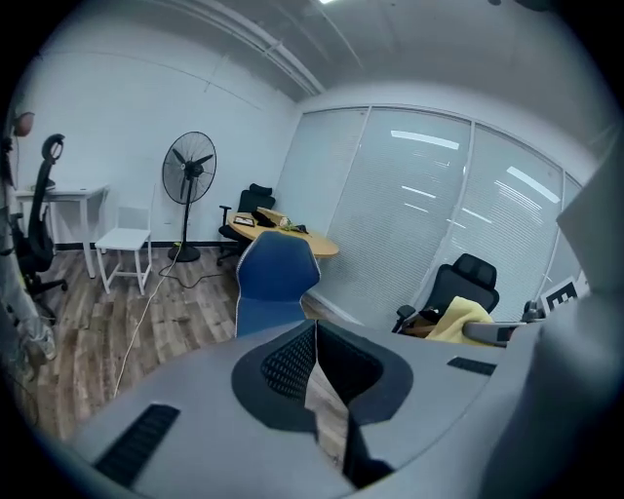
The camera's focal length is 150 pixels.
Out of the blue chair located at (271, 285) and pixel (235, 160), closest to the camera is the blue chair located at (271, 285).
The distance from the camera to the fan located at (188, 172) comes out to 1.13 m.
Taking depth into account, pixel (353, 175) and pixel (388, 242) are 0.76 m apart.
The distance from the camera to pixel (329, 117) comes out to 1.53 m.
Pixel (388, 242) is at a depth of 1.23 m.
